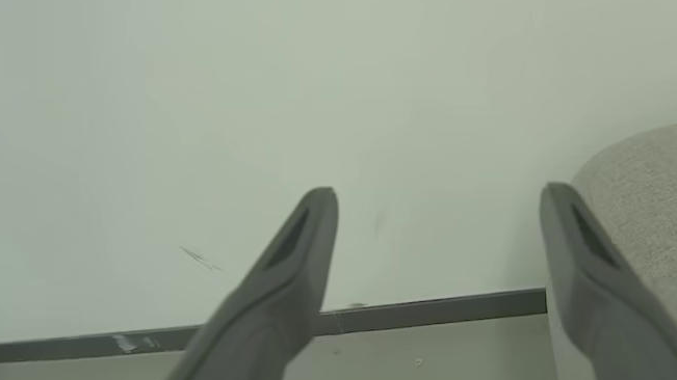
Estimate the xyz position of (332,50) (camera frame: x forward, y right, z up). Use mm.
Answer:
(502, -4, 135)

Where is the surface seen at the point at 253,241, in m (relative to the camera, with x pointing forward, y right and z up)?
(0.680, -0.105, -0.066)

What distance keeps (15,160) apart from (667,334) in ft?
2.446

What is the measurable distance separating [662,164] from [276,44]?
359 millimetres

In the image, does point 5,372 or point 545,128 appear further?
point 5,372

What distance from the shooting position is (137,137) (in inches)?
24.15

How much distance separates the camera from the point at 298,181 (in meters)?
0.605

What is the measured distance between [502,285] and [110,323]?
59.8 centimetres

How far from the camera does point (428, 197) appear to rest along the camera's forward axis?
23.07 inches

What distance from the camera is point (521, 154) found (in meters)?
0.527

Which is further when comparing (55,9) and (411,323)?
(411,323)

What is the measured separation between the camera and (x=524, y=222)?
1.907 feet

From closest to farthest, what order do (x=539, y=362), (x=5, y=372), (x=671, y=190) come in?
(x=671, y=190) < (x=539, y=362) < (x=5, y=372)

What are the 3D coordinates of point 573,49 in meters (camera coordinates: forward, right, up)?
(0.450, 0.219, 0.131)

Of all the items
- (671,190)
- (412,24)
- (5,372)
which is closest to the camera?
(671,190)

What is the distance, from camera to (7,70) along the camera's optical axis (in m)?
0.593

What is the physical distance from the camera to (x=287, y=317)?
8.4cm

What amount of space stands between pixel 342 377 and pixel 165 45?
0.464m

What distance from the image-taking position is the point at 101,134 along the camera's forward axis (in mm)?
620

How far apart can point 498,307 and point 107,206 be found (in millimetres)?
523

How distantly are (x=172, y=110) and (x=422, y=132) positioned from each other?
10.70 inches

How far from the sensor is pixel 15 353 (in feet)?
3.066

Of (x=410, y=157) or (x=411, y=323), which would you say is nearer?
(x=410, y=157)
